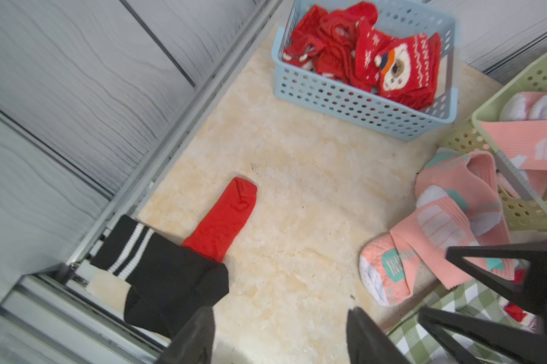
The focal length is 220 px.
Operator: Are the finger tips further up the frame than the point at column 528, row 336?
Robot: yes
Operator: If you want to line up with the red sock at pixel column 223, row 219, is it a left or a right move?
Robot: left
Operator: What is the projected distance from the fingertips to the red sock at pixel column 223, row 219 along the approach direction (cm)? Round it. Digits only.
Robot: 21
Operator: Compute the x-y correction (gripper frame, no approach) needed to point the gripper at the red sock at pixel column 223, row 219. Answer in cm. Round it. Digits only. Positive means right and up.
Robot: [-7, -10]
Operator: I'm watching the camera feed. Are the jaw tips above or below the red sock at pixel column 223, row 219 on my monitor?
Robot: below
